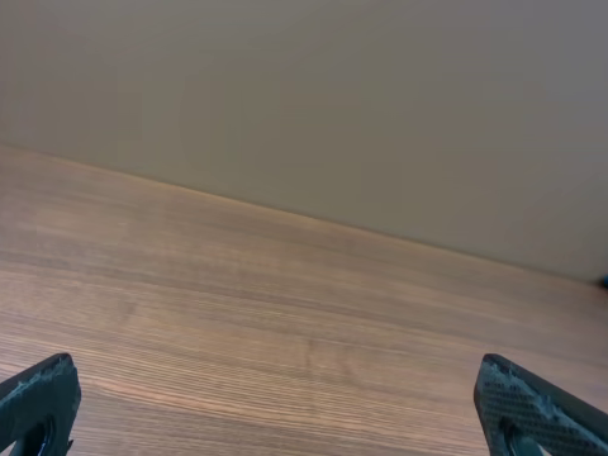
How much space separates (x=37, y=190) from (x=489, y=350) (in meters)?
0.57

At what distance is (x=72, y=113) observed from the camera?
552 mm

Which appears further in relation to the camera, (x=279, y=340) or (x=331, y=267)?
(x=331, y=267)

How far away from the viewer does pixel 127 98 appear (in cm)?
54.6

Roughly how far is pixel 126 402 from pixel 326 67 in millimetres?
448

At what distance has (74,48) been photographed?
0.51 metres

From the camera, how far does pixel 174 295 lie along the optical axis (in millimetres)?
392

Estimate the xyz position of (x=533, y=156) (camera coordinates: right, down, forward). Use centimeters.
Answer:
(33.6, -10.5, 61.9)

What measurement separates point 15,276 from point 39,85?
0.31m

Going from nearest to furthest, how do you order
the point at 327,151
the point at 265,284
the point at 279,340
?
1. the point at 279,340
2. the point at 265,284
3. the point at 327,151

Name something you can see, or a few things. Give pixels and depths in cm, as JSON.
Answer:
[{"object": "wall", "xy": [280, 103], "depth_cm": 56.1}]

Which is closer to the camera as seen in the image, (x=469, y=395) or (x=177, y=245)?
(x=469, y=395)

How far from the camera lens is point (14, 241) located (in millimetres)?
391

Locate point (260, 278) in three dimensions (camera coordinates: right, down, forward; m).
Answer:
(-0.050, 0.056, 0.462)

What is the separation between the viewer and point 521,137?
0.60m

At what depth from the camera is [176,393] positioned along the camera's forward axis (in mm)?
298

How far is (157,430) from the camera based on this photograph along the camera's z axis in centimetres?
26.9

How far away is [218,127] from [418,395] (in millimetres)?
418
